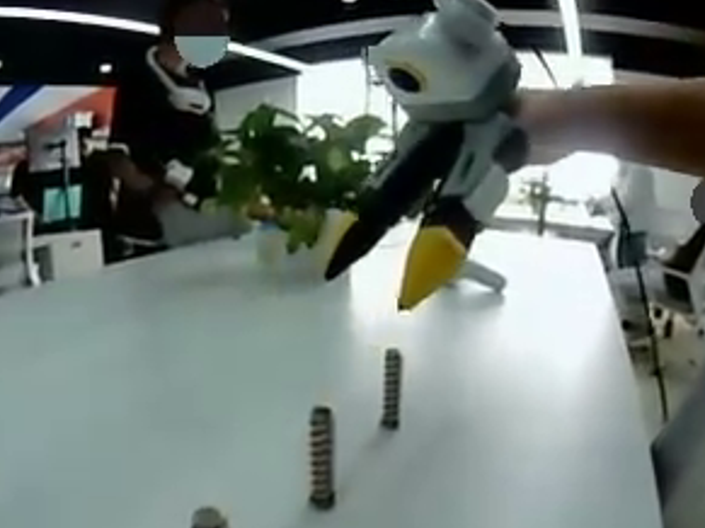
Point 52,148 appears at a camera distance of 138.4 inches.
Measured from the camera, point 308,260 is 35.8 inches away.
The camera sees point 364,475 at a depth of 11.5 inches.
